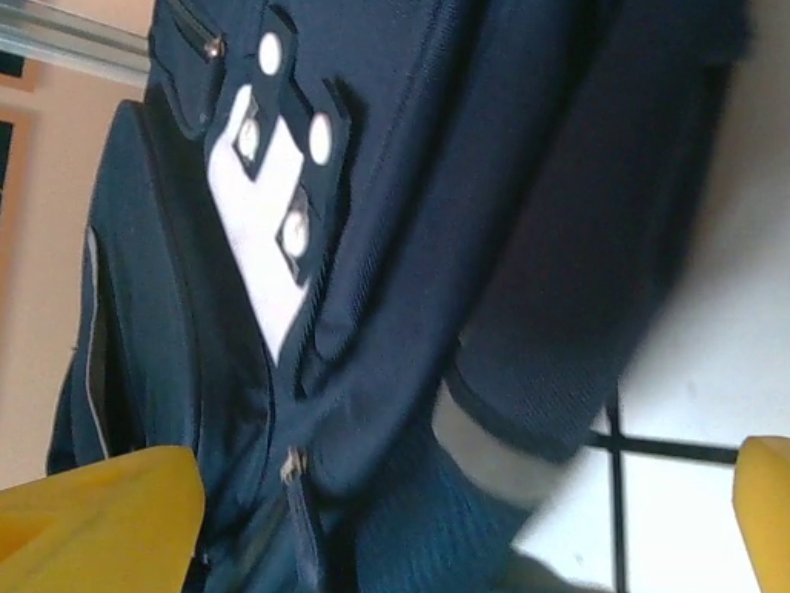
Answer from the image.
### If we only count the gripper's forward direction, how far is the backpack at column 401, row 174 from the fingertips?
Estimated 1.9 inches.

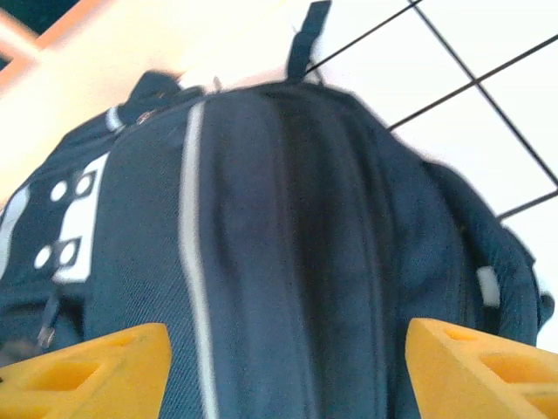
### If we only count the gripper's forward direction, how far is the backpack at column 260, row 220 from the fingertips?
Estimated 3.5 inches.

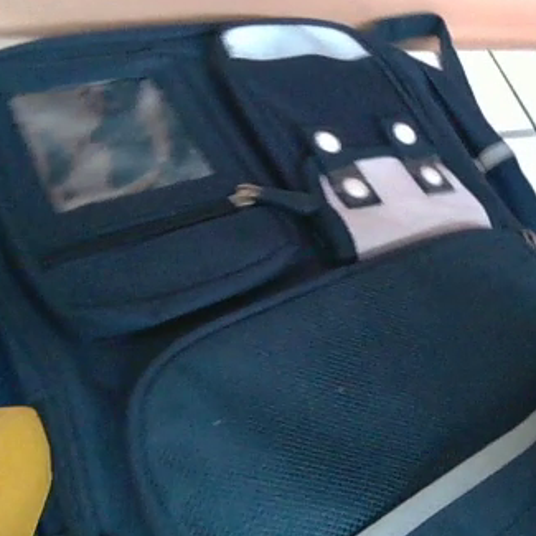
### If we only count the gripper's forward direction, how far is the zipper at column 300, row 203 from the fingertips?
Estimated 8.7 inches.

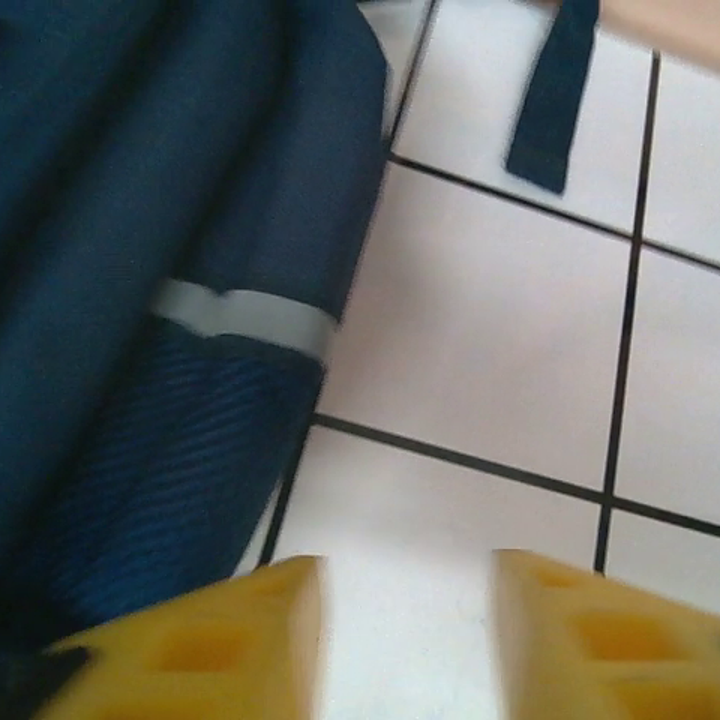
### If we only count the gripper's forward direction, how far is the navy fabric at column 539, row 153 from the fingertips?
Estimated 6.8 inches.

